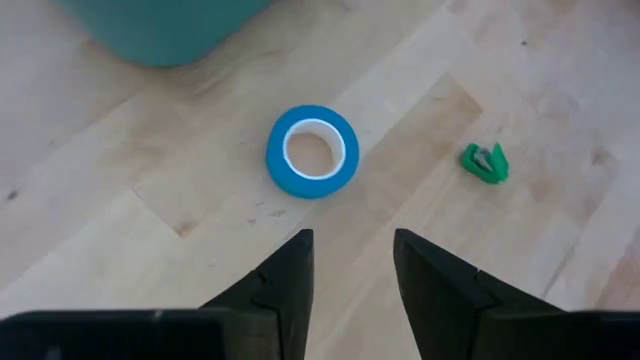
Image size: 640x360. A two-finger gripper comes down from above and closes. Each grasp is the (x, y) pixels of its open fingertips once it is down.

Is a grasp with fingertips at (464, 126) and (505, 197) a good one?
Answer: Yes

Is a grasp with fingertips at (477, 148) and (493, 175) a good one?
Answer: No

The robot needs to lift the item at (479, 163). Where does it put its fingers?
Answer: [[473, 184], [491, 146]]

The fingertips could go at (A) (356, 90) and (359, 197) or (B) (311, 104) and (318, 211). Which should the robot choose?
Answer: B

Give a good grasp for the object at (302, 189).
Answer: [[262, 119], [354, 192]]

